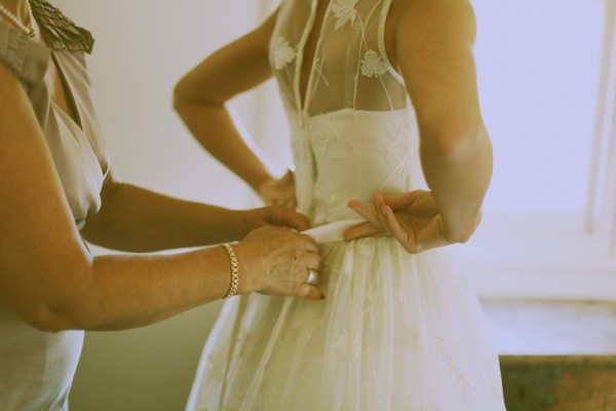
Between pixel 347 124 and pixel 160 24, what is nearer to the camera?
pixel 347 124

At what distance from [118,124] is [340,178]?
0.73 metres

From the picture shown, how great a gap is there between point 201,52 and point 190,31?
0.18 feet

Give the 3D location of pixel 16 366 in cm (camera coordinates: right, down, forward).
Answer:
(-38, 21, 80)

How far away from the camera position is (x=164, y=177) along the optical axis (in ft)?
4.87

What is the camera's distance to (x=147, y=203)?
3.66ft

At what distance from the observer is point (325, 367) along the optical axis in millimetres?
842

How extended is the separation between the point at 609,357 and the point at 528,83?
2.48ft

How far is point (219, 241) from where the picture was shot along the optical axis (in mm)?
1125

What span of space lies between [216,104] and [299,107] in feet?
1.01

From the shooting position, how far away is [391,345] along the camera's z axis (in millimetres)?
843

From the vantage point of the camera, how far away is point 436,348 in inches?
34.0

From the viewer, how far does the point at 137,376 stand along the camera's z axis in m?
1.48

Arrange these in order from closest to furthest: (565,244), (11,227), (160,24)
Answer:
(11,227) → (160,24) → (565,244)

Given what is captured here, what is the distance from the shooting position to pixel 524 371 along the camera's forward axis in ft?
4.13

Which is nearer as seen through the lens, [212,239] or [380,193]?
[380,193]

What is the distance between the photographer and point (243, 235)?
1.08 m

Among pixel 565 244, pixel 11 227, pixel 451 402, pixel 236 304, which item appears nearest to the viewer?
pixel 11 227

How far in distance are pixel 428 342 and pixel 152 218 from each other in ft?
1.78

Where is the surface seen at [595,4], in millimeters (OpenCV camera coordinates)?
(758, -528, 1630)

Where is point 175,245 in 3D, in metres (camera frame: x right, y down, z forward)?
(-0.24, 0.07, 1.13)

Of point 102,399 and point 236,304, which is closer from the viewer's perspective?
point 236,304

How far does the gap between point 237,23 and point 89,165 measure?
2.36 ft
